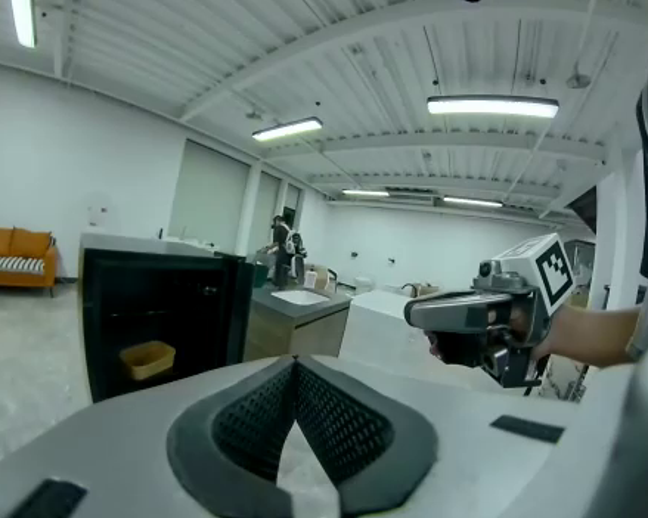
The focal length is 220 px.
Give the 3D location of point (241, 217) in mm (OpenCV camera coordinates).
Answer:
(-1693, -852, 4301)

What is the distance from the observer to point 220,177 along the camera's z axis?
3.742 metres

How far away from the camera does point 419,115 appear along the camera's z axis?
2.412m

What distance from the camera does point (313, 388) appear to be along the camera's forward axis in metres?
0.092

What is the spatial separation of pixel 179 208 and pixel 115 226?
107.7 centimetres

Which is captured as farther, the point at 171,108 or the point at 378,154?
the point at 378,154

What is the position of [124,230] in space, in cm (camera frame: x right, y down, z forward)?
(-284.2, -37.8, 242.1)

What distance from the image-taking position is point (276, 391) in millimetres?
89

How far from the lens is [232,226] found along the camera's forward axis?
13.718ft

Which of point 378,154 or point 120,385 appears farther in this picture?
point 378,154

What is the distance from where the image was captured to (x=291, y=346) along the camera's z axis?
1.160 metres

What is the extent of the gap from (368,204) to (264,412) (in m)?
5.685

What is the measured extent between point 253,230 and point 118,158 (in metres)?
2.911

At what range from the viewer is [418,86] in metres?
1.893

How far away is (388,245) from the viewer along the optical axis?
559.3 centimetres

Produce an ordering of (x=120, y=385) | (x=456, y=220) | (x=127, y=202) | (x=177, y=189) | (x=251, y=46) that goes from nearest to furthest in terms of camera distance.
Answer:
(x=120, y=385)
(x=251, y=46)
(x=127, y=202)
(x=177, y=189)
(x=456, y=220)

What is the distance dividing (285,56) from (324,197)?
4.079 meters

